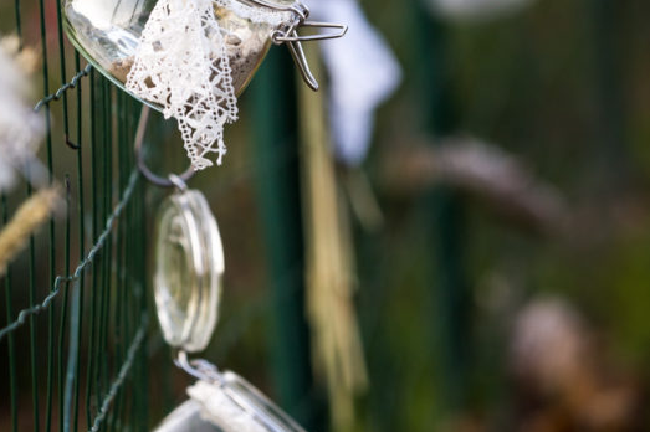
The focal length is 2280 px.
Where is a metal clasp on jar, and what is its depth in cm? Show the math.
Location: (301, 39)
Endpoints: (307, 8), (310, 87)
Size in pixels = √((310 - 307)² + (87 - 8)²) = 79 px
True size ≈ 2.7 cm
Distance from the camera = focal length × true size / size in pixels = 2280 × 2.7 / 79 = 77.9 cm
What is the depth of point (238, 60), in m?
0.743
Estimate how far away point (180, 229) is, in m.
0.846
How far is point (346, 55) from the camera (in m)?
1.155
